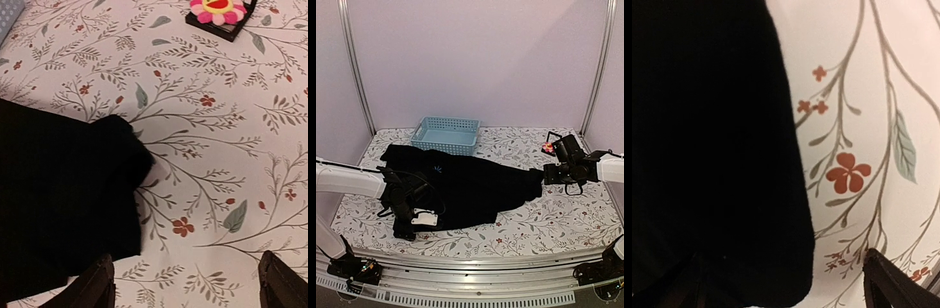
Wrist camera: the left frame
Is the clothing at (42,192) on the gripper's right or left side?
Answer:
left
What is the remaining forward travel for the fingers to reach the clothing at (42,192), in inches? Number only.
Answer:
3.7
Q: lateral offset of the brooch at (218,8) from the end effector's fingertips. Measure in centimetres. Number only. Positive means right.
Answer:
4.2
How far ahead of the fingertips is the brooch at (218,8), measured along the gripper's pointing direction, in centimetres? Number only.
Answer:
21.6
